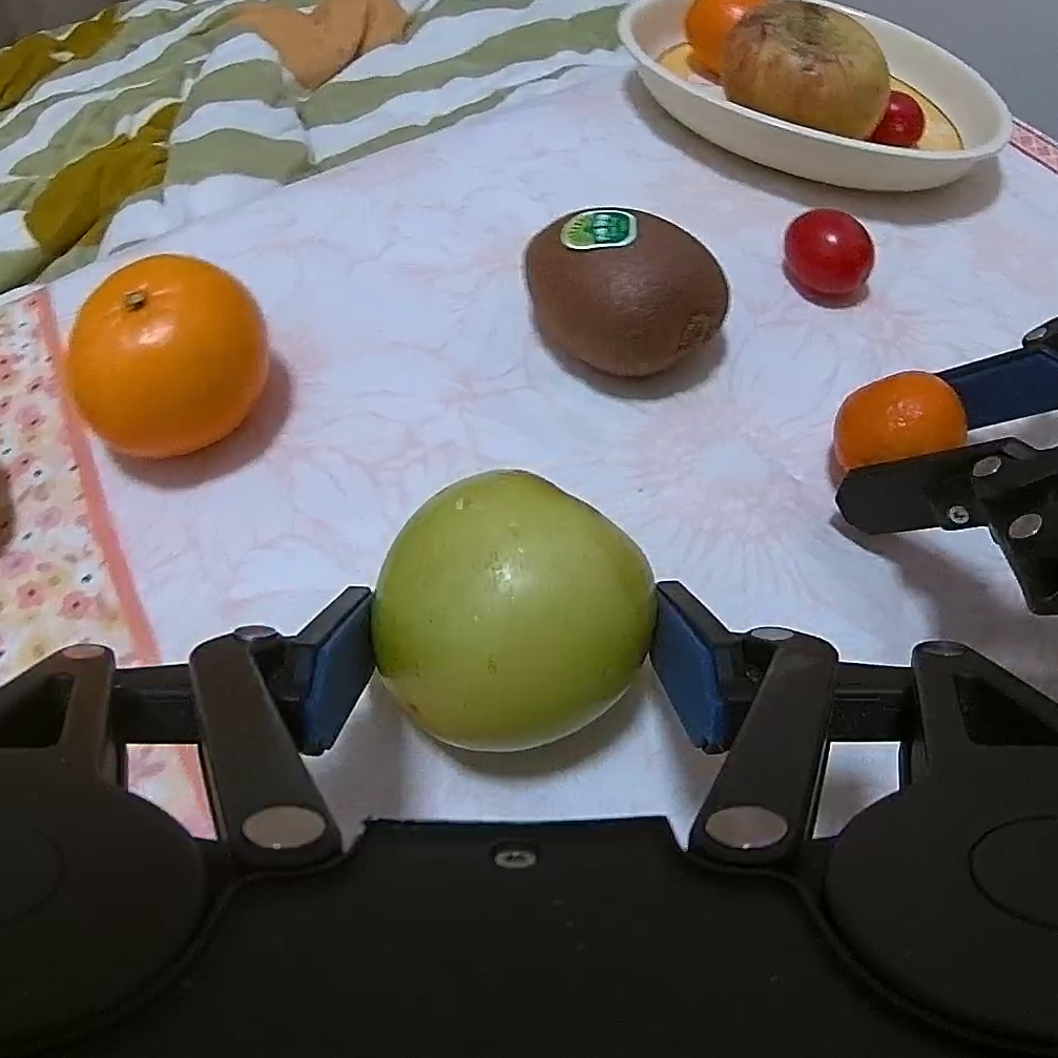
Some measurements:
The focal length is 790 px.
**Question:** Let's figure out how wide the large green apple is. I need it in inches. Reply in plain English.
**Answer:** Best guess: 2.0 inches.

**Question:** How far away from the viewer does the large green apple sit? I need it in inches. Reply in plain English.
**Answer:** 5.0 inches, roughly.

